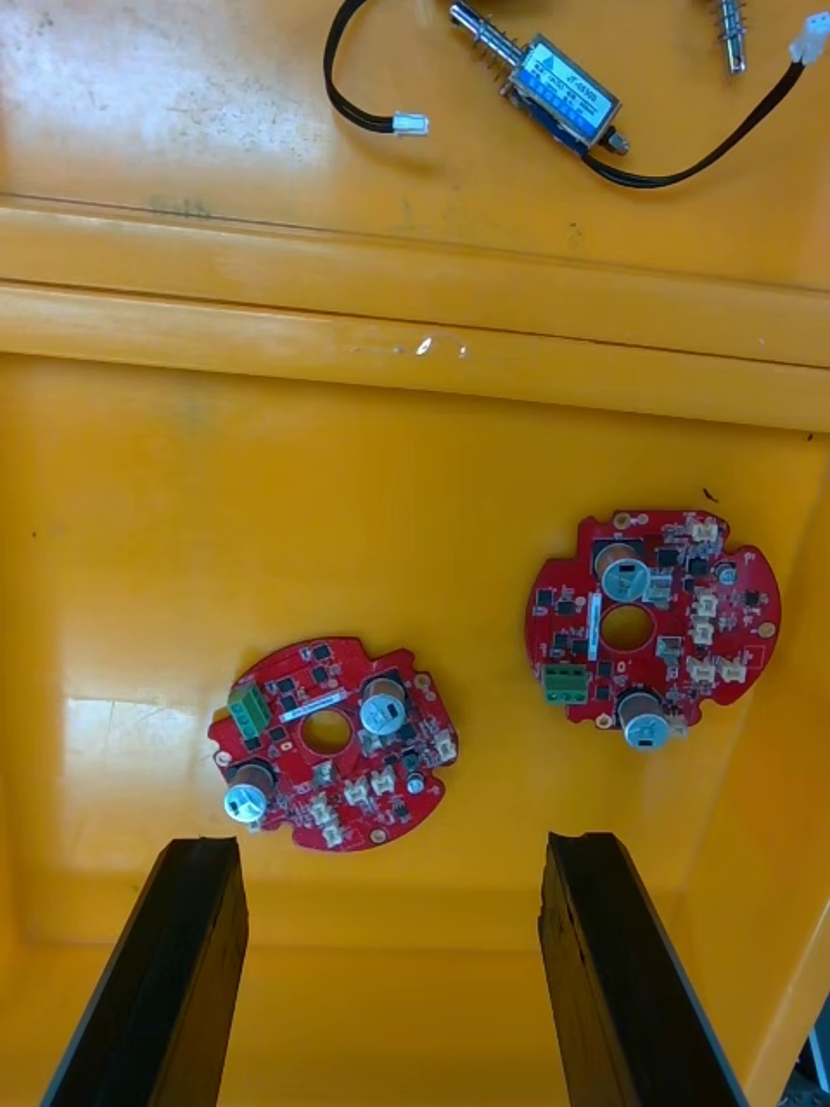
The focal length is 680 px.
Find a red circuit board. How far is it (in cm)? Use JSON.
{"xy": [293, 685], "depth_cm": 25.6}
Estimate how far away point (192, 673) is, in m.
0.26
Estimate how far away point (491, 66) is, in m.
0.19
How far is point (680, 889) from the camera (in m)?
0.31
